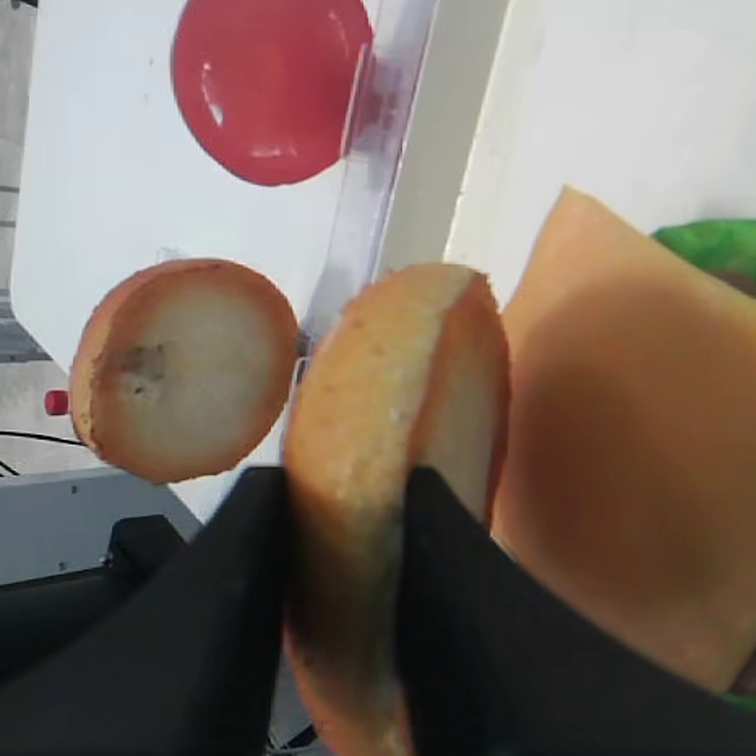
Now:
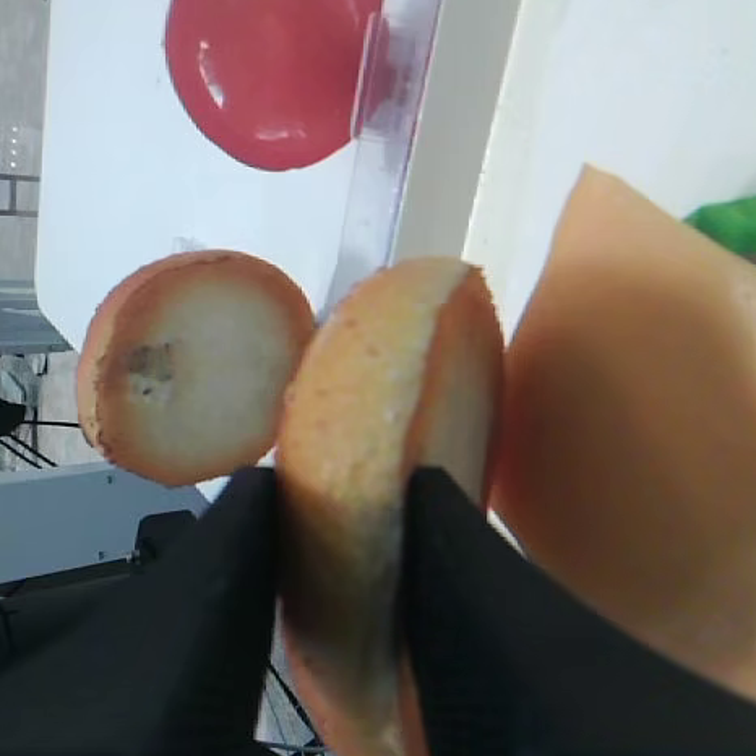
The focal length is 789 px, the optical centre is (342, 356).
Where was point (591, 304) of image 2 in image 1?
[563, 310]
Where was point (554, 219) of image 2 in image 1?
[527, 238]
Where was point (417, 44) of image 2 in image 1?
[403, 74]
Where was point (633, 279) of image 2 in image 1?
[601, 289]
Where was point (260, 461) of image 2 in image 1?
[244, 461]
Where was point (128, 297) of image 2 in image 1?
[125, 300]
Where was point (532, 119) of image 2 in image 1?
[509, 146]
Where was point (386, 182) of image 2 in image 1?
[371, 199]
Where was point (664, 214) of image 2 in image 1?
[634, 231]
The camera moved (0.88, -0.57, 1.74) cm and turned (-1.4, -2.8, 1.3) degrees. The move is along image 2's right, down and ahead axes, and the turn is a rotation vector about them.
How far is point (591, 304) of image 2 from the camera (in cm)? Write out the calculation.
Match in image 1: (563, 310)
Lens distortion: small
Without the rotation = (563, 310) rotated by (1.4, 2.8, -1.3) degrees = (604, 284)
Disparity in y = 284 − 304 = -20 px
Pixels from centre = 284 − 356 = -72 px
Depth = (focal length × move down − pixels from centre × move ahead) / disparity = (789 × (-0.57) − (-72) × 1.74) / (-20) = (-449.73 − (-125.28)) / (-20) = -324.45 / (-20) = 16.2 cm
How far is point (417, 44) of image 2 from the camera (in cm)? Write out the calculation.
Match in image 1: (403, 74)
Lens distortion: small
Without the rotation = (403, 74) rotated by (1.4, 2.8, -1.3) degrees = (436, 49)
Disparity in x = 436 − 417 = 19 px
Pixels from centre = 436 − 342 = 94 px
Depth = (focal length × move right − pixels from centre × move ahead) / disparity = (789 × 0.88 − 94 × 1.74) / 19 = (694.32 − 163.56) / 19 = 530.76 / 19 = 27.9 cm
